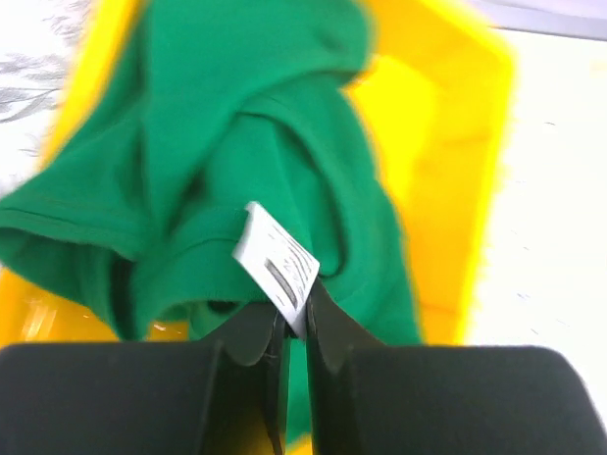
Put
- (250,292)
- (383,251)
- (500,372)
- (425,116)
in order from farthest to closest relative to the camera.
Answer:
(425,116), (383,251), (250,292), (500,372)

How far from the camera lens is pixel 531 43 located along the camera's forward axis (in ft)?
1.170

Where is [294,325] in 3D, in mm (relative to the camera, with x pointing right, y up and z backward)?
(-2, -27, -106)

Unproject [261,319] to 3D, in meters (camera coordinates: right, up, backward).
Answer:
(-0.010, -0.022, -0.093)

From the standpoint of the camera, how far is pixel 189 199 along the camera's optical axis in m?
0.168

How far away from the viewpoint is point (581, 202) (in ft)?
1.264

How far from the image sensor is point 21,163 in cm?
19.6

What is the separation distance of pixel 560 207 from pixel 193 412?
0.427 m

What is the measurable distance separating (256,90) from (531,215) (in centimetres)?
29.5

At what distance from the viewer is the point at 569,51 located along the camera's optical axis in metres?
0.379

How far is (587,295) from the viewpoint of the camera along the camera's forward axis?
38.9 centimetres

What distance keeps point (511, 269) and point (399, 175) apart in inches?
5.78

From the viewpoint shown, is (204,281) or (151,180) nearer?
(204,281)

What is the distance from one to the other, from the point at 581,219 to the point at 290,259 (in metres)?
0.389

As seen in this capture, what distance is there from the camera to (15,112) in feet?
0.641

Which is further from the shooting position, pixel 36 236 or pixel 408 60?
pixel 408 60

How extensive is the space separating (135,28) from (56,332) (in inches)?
6.31

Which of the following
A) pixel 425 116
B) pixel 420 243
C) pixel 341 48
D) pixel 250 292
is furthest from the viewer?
pixel 425 116

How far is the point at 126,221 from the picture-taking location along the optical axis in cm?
15.6

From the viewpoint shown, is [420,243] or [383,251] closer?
[383,251]

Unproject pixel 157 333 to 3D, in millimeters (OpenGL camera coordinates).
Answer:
(-84, -61, -218)

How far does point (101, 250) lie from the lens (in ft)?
0.532

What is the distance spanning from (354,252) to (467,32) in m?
0.173
